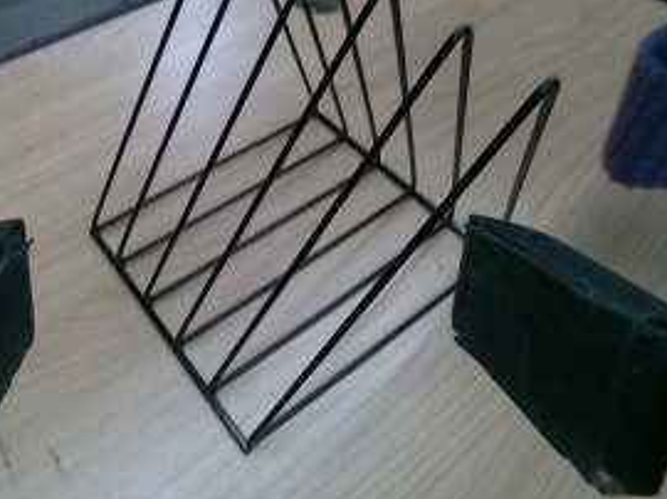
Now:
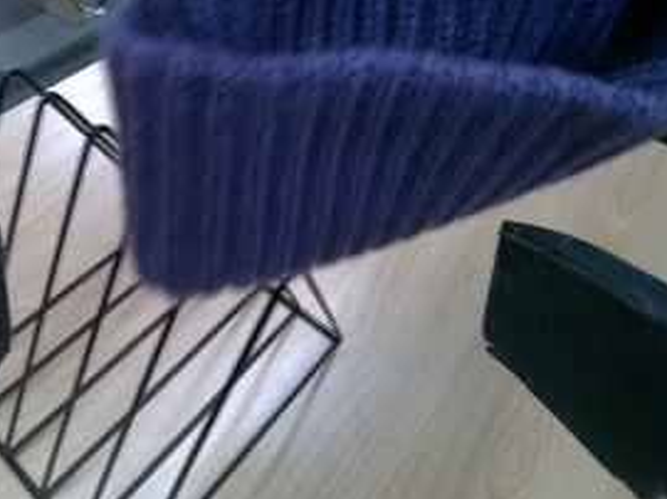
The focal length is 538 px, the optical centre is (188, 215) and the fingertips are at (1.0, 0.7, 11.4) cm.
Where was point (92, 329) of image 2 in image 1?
[259, 191]
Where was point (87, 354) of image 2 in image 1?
[250, 214]
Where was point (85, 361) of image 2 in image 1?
[246, 221]
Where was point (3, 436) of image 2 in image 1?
[144, 285]
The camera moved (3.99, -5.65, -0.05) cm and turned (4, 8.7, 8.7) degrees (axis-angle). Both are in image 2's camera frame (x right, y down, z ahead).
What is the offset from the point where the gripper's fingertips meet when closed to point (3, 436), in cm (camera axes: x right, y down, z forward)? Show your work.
Match in image 1: (144, 285)
Lens distortion: small
With the camera's turn undone = (144, 285) rotated by (-4, -8.7, -8.7) degrees = (74, 338)
Disparity in y = 338 - 436 = -98 px
Pixels from centre = 338 - 215 = 123 px
Depth = (focal length * move down - pixels from centre * move ahead) / disparity = (538 * (-5.65) - 123 * (-0.05)) / (-98) = (-3039.7 - (-6.15)) / (-98) = -3033.55 / (-98) = 31.0 cm
Right of the camera = (x - centre x) * depth / focal length = (3 - 188) * 31.0 / 538 = -10.7 cm
Down from the camera = (y - centre y) * depth / focal length = (436 - 215) * 31.0 / 538 = 12.7 cm
Offset = (right, down, depth) - fingertips = (-10.7, 12.7, 31.0) - (1.0, 0.7, 11.4) = (-11.7, 12.0, 19.6) cm
Between the fingers? no
